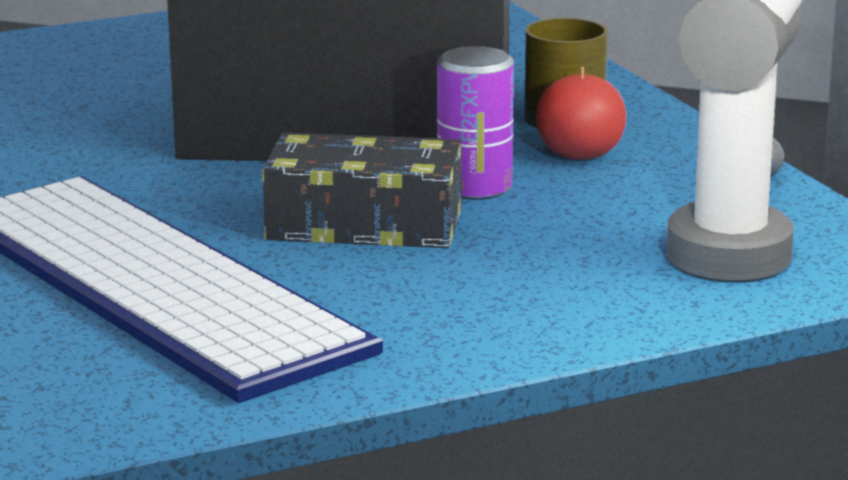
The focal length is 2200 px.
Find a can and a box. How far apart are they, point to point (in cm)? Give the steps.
Can: pixel (478, 116), depth ≈ 188.6 cm
Box: pixel (363, 190), depth ≈ 180.9 cm
Gap in the image plane ≈ 11.7 cm
Depth gap = 188.6 - 180.9 = 7.7 cm
Distance = sqrt(gap in the image plane^2 + depth gap^2) = sqrt(11.7^2 + 7.7^2) = 14.0 cm
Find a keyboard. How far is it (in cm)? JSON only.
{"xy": [176, 291], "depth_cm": 170.1}
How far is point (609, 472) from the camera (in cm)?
339.2
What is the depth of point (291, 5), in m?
1.951
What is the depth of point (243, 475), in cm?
151.9
